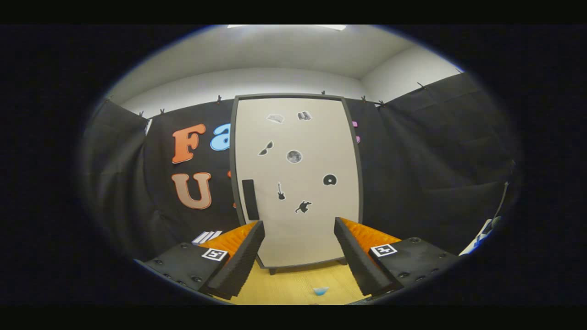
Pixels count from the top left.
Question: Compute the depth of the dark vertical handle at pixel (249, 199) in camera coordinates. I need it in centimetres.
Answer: 39

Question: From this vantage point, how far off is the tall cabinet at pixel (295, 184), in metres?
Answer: 0.42

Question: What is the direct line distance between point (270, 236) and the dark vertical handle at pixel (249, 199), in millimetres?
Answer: 153

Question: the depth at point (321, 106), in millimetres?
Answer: 449

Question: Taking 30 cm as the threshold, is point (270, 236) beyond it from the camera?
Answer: Yep.

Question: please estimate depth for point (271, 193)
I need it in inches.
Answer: 16

